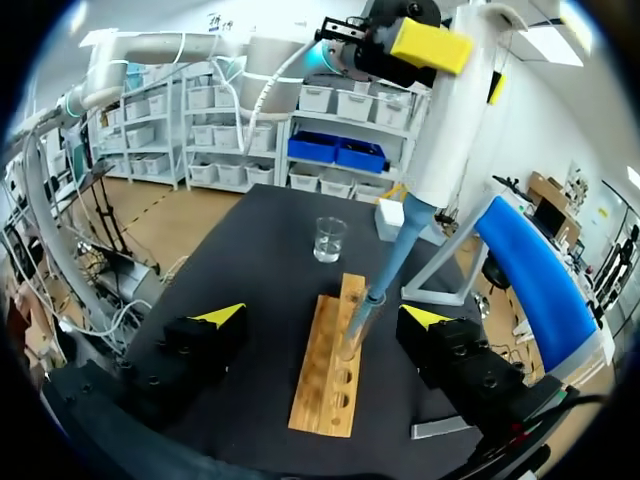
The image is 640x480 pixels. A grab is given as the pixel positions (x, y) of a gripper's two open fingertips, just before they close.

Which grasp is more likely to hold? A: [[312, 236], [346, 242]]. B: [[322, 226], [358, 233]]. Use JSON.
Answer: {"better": "A", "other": "slips"}

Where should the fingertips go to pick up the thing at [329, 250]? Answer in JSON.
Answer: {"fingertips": [[310, 233], [348, 240]]}

